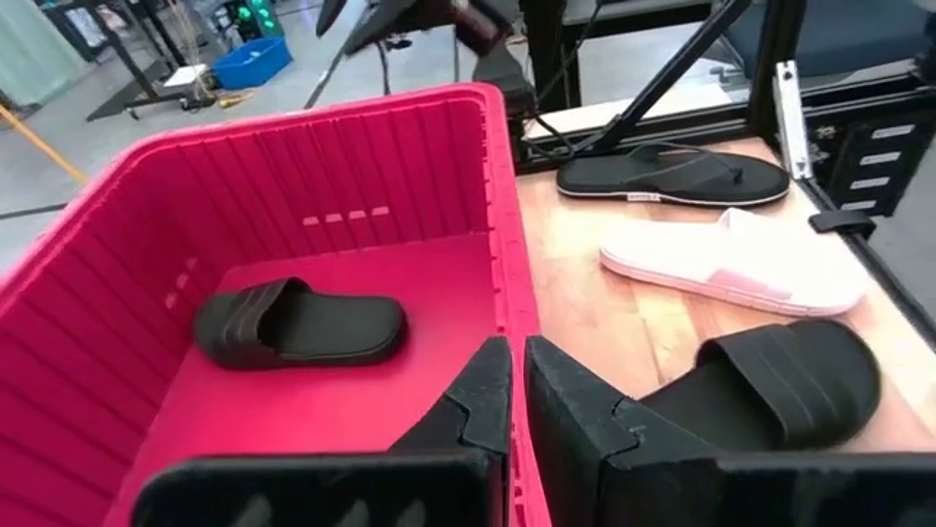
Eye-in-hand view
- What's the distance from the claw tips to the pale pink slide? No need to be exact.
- 447 mm
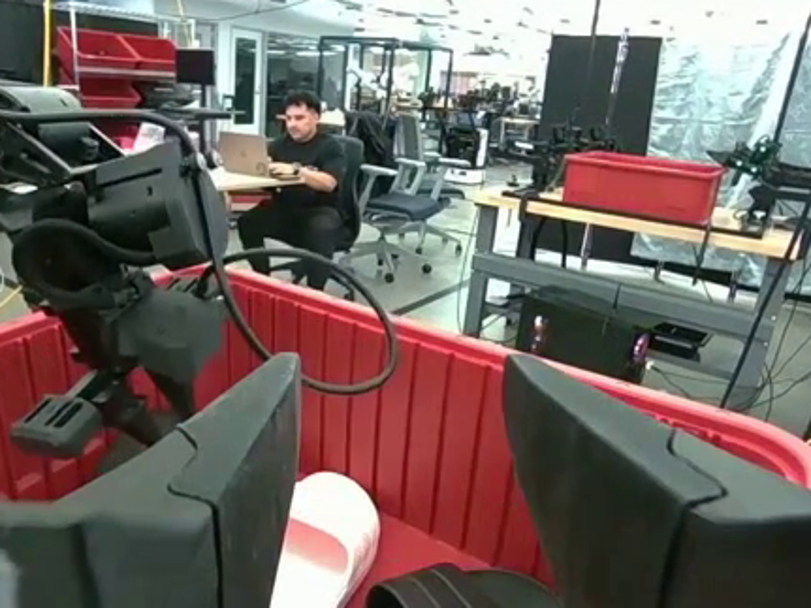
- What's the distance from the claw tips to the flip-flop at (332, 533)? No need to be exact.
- 416 mm
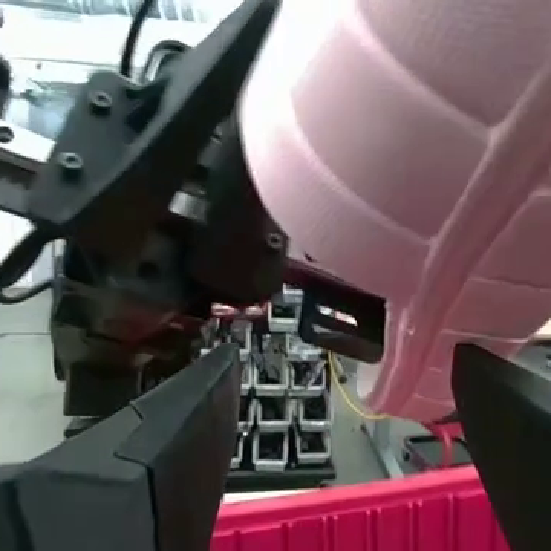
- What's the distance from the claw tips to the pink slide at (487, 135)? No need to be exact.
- 58 mm
